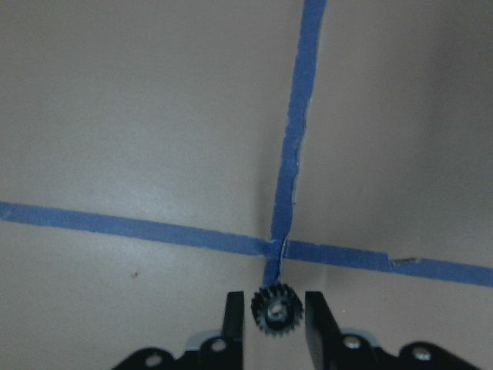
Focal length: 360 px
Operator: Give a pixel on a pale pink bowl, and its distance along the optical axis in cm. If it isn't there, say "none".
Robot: none
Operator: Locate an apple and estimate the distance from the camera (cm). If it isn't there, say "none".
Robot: none
